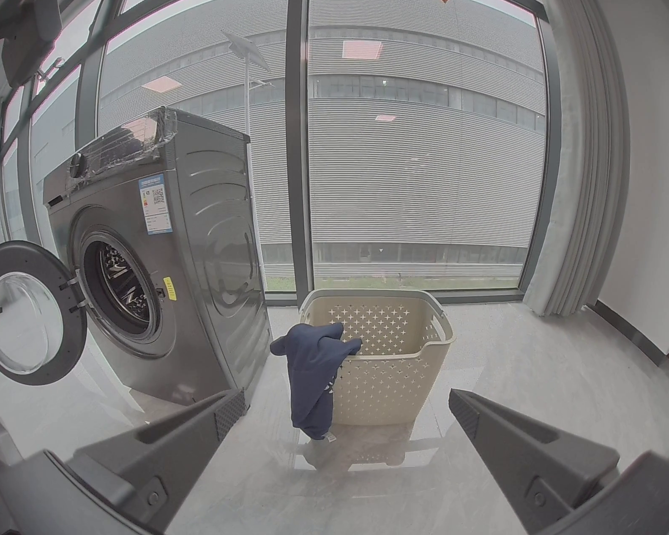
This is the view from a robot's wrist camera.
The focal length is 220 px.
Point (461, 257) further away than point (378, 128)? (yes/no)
Yes.
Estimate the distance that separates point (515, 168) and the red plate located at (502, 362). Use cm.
Not in the image.
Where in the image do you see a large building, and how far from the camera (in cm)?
(425, 177), 103.8 cm
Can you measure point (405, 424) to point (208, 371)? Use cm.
59.4 cm.
